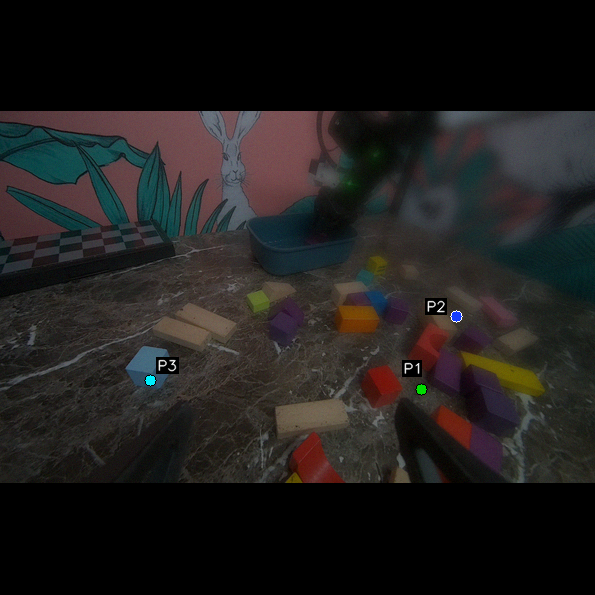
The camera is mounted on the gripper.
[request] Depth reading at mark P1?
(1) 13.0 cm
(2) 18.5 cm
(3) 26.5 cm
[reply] (3)
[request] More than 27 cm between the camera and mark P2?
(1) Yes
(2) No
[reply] (1)
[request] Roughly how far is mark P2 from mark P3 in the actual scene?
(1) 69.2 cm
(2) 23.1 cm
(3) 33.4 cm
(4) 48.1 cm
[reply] (4)
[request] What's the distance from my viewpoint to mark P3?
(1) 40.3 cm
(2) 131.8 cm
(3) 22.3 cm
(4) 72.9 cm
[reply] (3)
